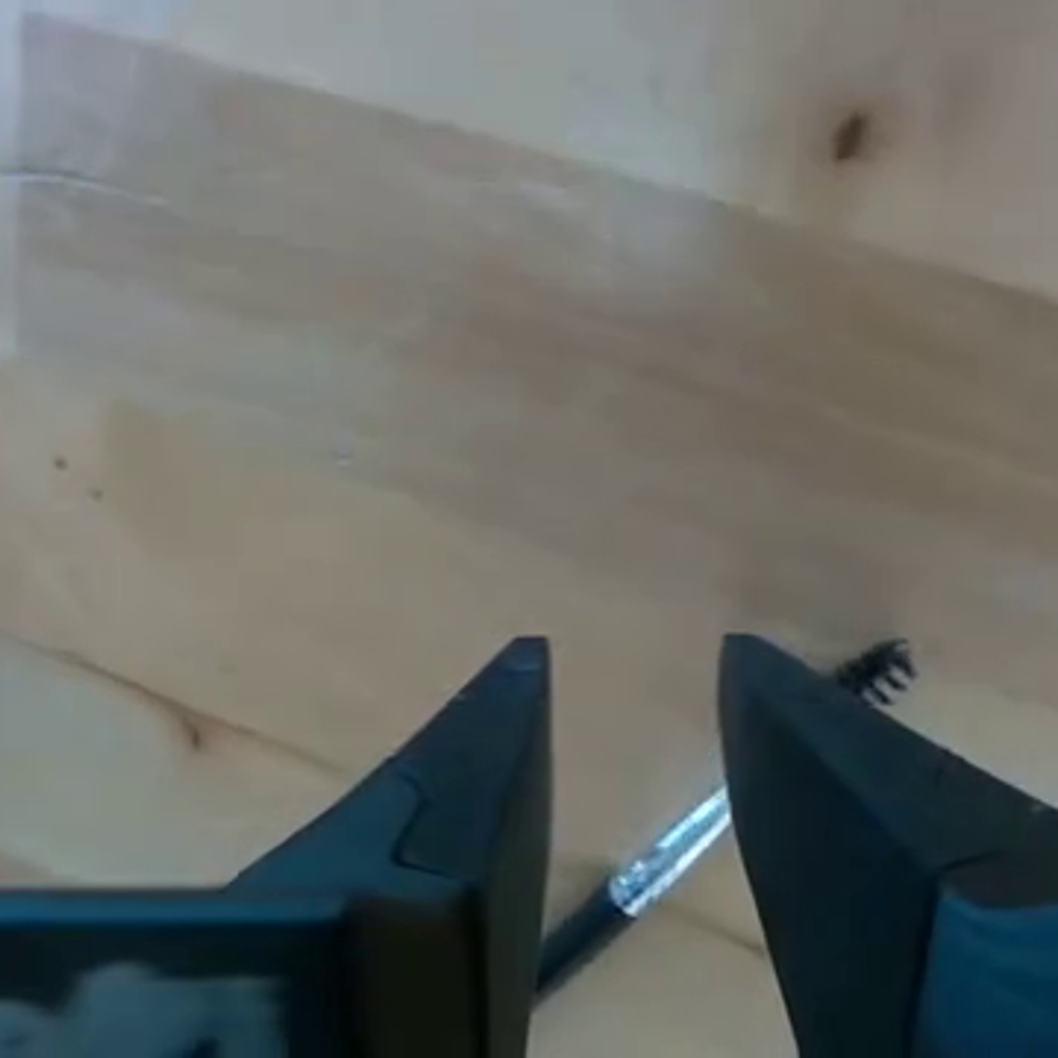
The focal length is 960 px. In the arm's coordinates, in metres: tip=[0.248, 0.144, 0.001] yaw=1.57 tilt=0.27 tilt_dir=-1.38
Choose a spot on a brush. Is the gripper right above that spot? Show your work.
Brush: at (642, 874)
Spot straight below the gripper: (666, 647)
Gap right in the image ≈ -0.002 m
Gap up in the image ≈ -0.036 m
Image right, in the arm's axes = (cos(yaw), sin(yaw)) = (cos(1.57), sin(1.57)) = (0.001, 1.000)
Image up, in the arm's axes = (-sin(yaw), cos(yaw)) = (-1.000, 0.001)
Move = gap right × image right + gap up × image up = -0.002 × (0.001, 1.000) + (-0.036) × (-1.000, 0.001) = (0.036, -0.002) m
Goal = tip + move = (0.248, 0.144) + (0.036, -0.002) = (0.284, 0.142) m
Length of the move = √(0.036² + (-0.002)²) = 0.036 m
Lined up (within 0.02 m)? 0.036 ≥ 0.02, so no
